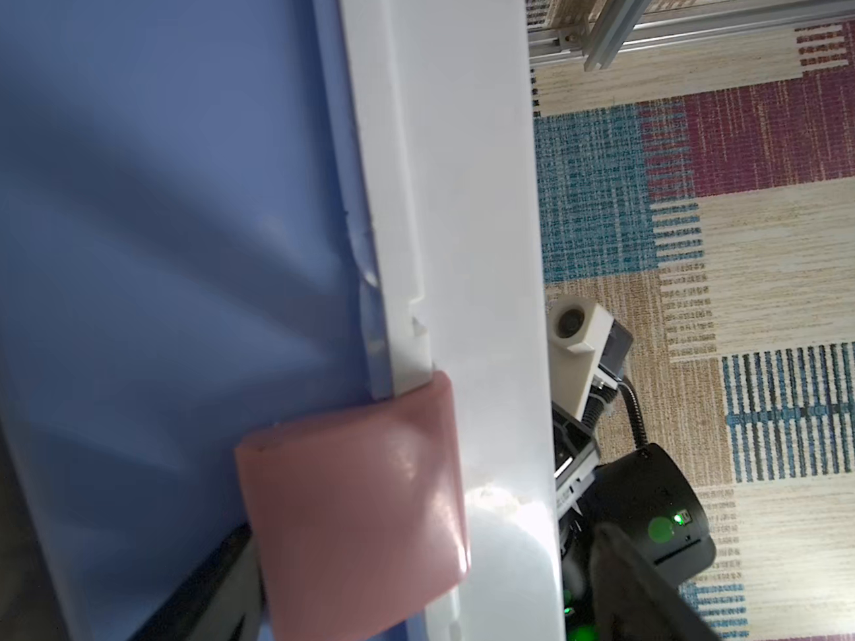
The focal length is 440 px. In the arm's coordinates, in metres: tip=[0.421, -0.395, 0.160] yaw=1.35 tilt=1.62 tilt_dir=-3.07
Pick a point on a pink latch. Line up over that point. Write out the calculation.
Pink latch: pixel (354, 532)
Where the gripper would land: (406, 556)
Gap right in the image ~ -0.010 m
Gap up in the image ~ -0.003 m
Image right, in the arm's axes = (cos(yaw), sin(yaw)) = (cos(1.35), sin(1.35)) = (0.219, 0.976)
Image up, in the arm's axes = (-sin(yaw), cos(yaw)) = (-0.976, 0.219)
Move = gap right * image right + gap up * image up = -0.010 * (0.219, 0.976) + (-0.003) * (-0.976, 0.219) = (0.001, -0.010) m
Target = tip + move = (0.421, -0.395) + (0.001, -0.010) = (0.422, -0.405) m
Length of the move = sqrt(0.001**2 + (-0.010)**2) = 0.010 m
Lined up to begin with (within 0.02 m)? 0.010 < 0.02, so yes
